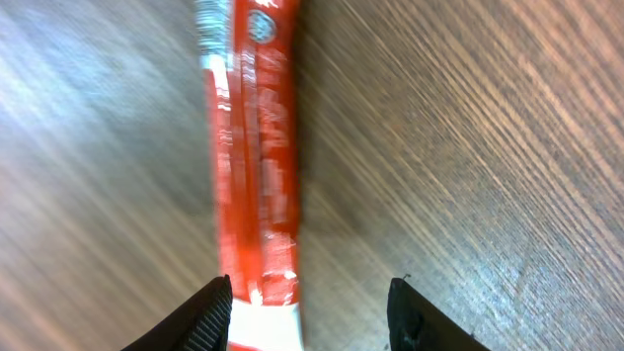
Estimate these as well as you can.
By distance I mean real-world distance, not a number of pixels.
Question: Point (178,13) is how far from point (111,264)? Roughly is fine. Tell me briefly.
Answer: approx 4 in

Question: Range to point (89,276)? Roughly is fine. Tell me briefly.
Answer: 5 in.

Question: Say how far point (89,276) is from point (502,64). Roughly is fine. Tell me briefly.
Answer: I get 7 in.

Question: What is the distance between the camera and point (583,219)? Roughly is fine. Tell me briefly.
Answer: The depth is 4 in.

Question: how far away is point (422,49) from the camera in this shot
Roughly is fine. Tell me briefly.
Answer: Close to 4 in.

